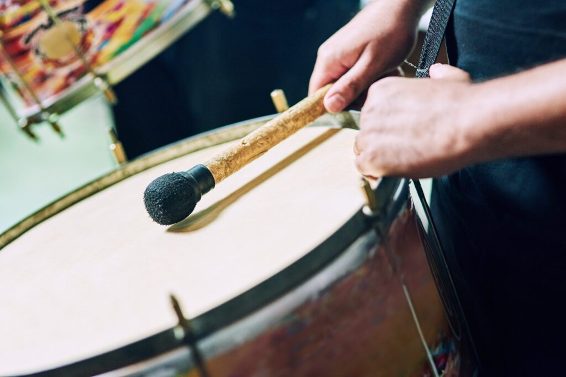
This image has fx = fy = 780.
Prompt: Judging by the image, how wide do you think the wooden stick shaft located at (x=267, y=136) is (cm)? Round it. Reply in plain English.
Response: The estimated width of the wooden stick shaft located at (x=267, y=136) is 2 cm.

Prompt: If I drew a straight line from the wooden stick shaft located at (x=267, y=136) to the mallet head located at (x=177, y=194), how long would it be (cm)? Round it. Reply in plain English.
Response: The segment joining the wooden stick shaft located at (x=267, y=136) and the mallet head located at (x=177, y=194) has a length of 10 cm.

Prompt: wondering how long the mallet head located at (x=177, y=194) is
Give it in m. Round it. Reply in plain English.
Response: From one end to the other, the mallet head located at (x=177, y=194) is roughly 0.06 m.

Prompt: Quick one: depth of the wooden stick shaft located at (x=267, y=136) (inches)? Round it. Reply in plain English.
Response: In this image, the depth of the wooden stick shaft located at (x=267, y=136) is roughly 27 in.

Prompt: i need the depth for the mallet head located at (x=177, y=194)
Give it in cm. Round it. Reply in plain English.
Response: The mallet head located at (x=177, y=194) appears at a camera distance of 63 cm.

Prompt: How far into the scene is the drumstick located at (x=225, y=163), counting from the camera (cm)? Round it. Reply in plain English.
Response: Looking through the camera, the drumstick located at (x=225, y=163) is about 67 cm away.

